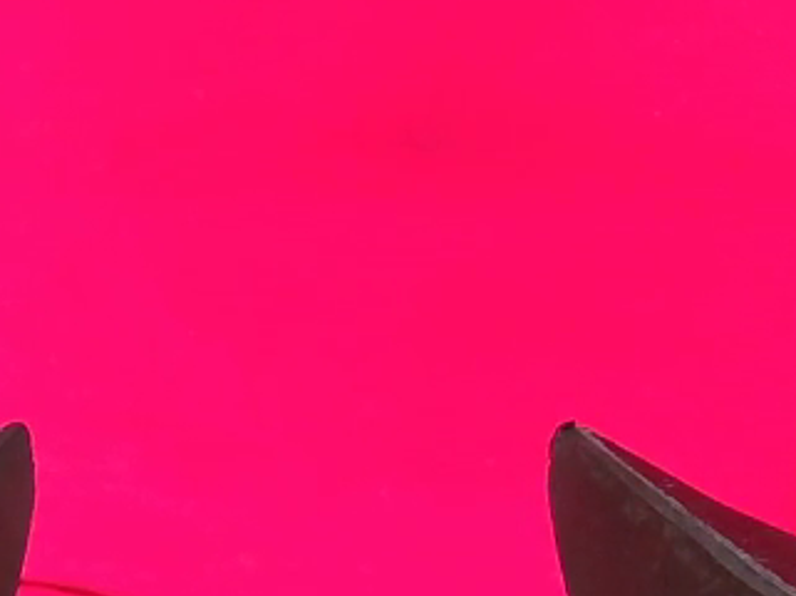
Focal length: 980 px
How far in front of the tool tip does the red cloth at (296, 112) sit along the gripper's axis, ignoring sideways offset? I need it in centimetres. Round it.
Approximately 9 centimetres.
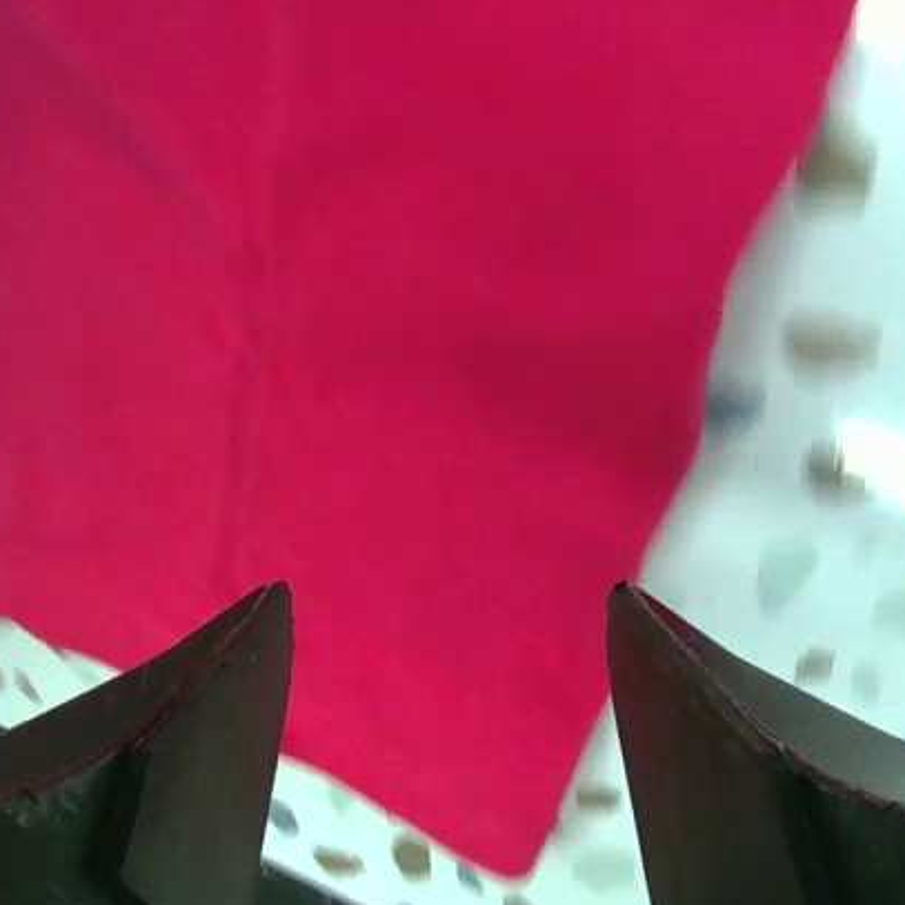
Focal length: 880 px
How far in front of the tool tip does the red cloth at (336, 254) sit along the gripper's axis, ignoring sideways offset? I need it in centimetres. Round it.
Approximately 10 centimetres.
